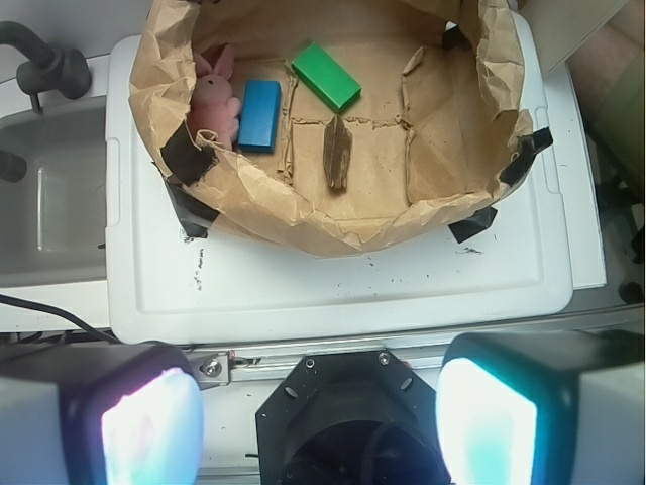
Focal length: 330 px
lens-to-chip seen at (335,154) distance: 28.7 centimetres
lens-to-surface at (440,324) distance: 28.3 centimetres
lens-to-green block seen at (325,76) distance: 29.2 centimetres
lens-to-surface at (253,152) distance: 29.6 centimetres
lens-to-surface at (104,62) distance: 32.7 centimetres
